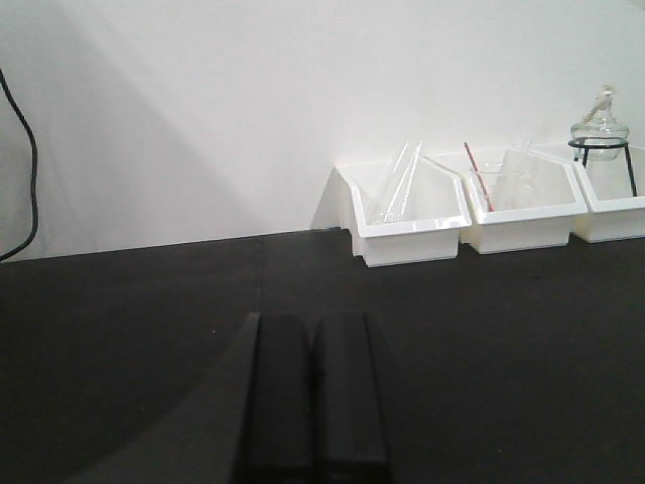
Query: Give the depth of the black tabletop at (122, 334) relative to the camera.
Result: 22.4 in.
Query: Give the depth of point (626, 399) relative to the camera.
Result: 15.4 in.
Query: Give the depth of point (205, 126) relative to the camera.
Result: 32.3 in.
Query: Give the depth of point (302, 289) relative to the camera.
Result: 25.3 in.
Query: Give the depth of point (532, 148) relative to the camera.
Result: 34.4 in.
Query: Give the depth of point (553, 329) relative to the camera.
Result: 19.7 in.
